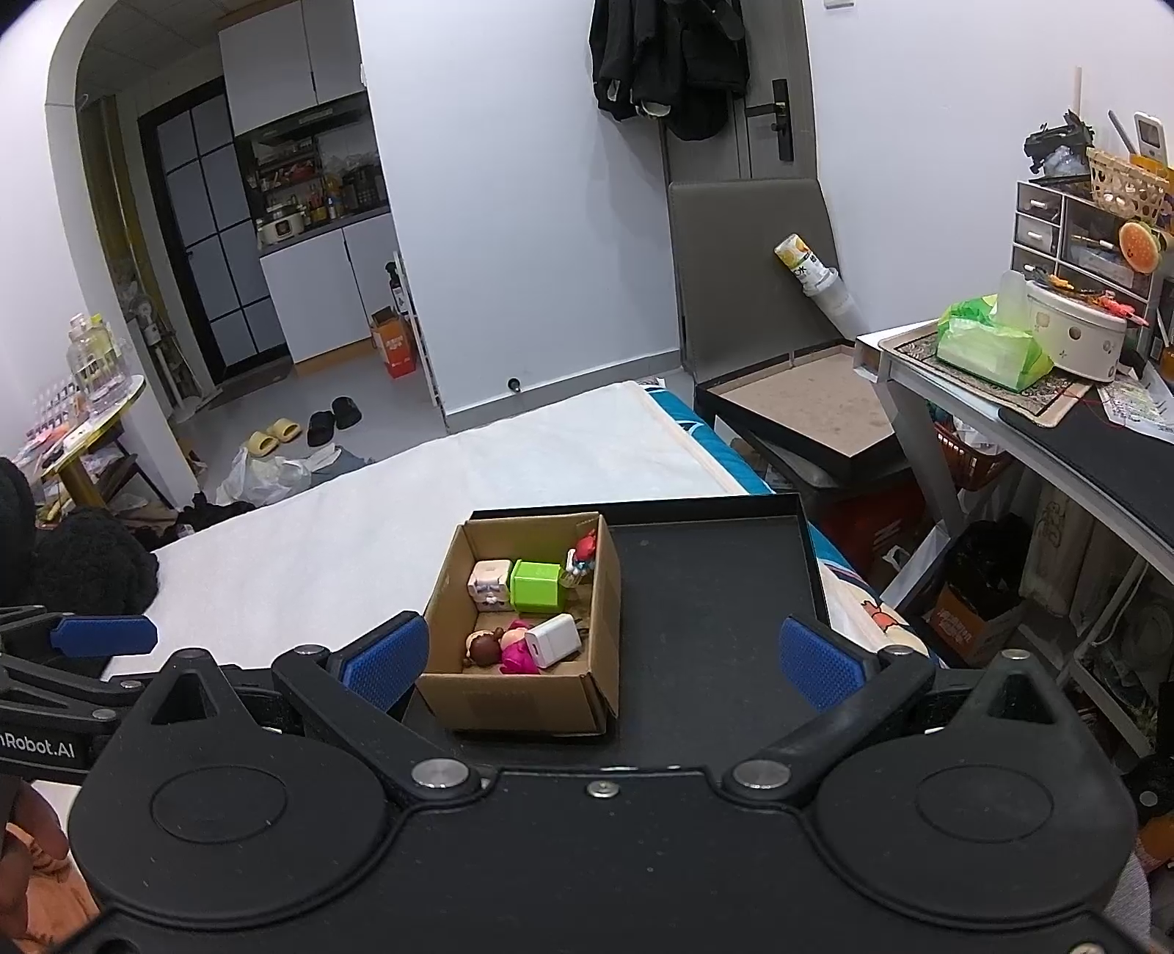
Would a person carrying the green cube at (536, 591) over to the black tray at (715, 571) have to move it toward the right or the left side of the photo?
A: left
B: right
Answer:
B
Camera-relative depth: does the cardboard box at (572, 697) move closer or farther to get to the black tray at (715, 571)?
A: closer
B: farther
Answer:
B
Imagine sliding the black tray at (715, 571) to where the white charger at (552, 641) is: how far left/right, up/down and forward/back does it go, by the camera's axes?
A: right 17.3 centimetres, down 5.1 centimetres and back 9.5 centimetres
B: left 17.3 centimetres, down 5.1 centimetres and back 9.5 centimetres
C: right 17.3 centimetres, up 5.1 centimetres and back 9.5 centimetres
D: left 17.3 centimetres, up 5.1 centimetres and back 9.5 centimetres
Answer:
B
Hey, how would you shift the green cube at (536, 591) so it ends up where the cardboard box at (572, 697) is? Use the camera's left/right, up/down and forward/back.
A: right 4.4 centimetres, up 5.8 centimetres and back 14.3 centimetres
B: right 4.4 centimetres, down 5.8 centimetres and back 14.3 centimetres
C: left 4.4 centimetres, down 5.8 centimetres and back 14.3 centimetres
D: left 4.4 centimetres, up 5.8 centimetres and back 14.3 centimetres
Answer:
B
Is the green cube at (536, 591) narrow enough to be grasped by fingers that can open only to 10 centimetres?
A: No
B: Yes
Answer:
B
